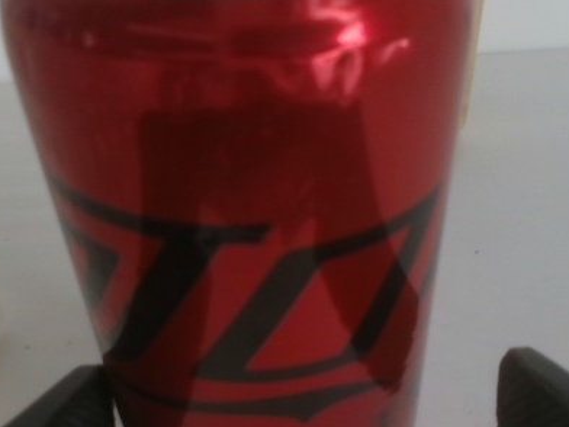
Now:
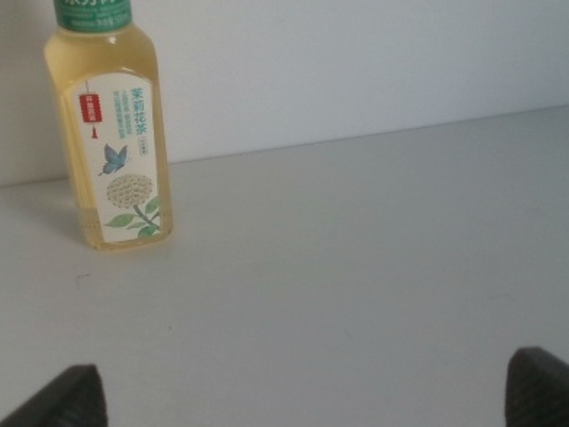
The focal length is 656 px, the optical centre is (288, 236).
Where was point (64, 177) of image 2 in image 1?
hidden
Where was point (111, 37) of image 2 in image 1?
out of view
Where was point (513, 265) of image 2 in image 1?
out of view
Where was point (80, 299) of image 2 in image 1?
hidden
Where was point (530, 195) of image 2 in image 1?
out of view
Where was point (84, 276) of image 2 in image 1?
hidden
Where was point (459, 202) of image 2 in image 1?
out of view
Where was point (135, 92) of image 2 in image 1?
out of view
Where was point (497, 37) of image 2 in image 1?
out of view
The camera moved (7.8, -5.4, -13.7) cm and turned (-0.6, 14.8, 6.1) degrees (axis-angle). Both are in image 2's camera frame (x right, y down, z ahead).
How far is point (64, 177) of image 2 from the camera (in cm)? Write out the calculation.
In image 1: hidden, so can't triangulate
Depth by eye: about 52.1 cm
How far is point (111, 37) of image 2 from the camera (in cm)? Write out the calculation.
In image 1: out of view, so can't triangulate
Depth by eye: about 36.9 cm
